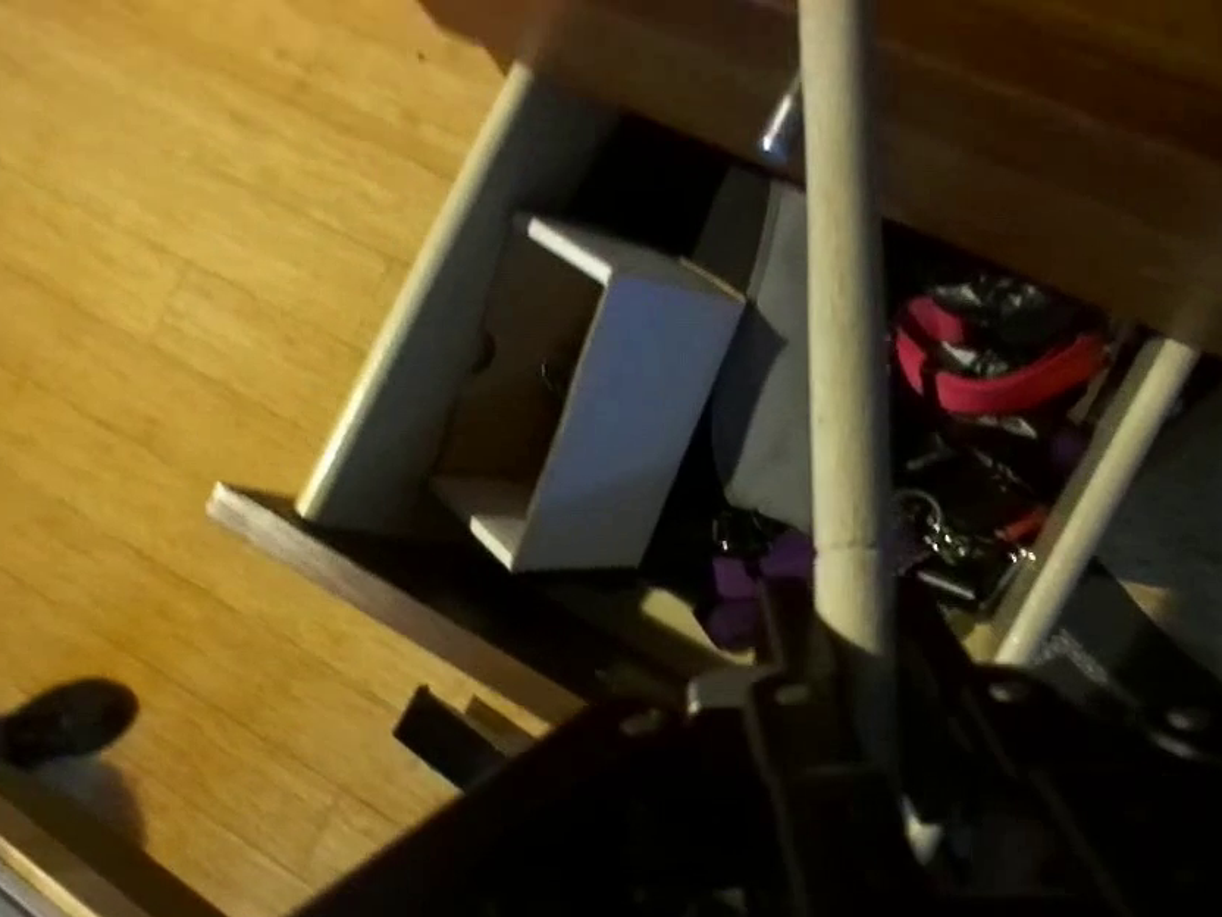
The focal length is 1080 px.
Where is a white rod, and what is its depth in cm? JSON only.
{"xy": [840, 105], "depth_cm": 15.1}
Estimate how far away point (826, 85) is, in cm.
15.2
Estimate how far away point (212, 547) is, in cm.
156.8
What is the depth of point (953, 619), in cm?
53.2
